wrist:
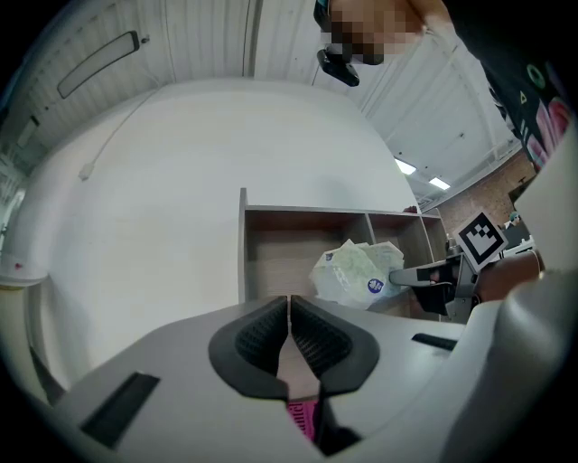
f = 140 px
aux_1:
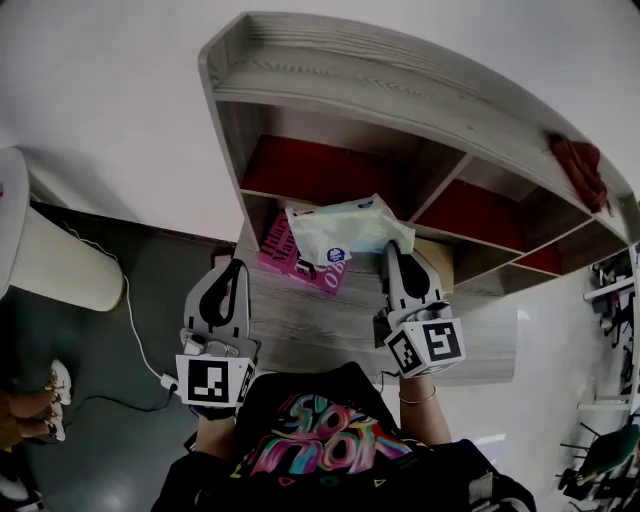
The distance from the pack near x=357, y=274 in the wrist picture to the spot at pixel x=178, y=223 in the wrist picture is 47.5 centimetres.
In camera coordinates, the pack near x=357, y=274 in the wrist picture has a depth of 18.2 centimetres.
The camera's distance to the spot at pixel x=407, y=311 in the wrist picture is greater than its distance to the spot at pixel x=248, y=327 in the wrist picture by 35.2 centimetres.
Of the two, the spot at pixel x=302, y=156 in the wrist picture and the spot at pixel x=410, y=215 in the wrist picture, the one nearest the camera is the spot at pixel x=410, y=215 in the wrist picture.
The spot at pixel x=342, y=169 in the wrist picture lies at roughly 58.0 centimetres from the camera.
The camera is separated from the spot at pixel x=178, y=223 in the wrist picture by 34.7 centimetres.
